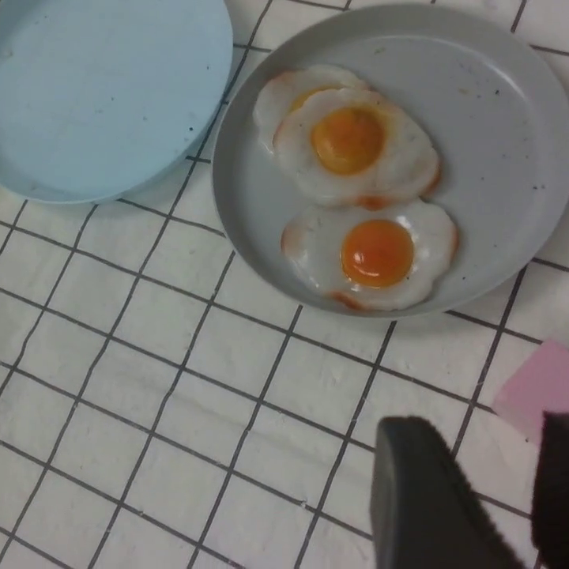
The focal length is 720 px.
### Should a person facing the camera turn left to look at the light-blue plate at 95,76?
No.

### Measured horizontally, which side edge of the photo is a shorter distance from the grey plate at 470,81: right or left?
Right.

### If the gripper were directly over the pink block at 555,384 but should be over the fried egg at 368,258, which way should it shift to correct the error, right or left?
Left.

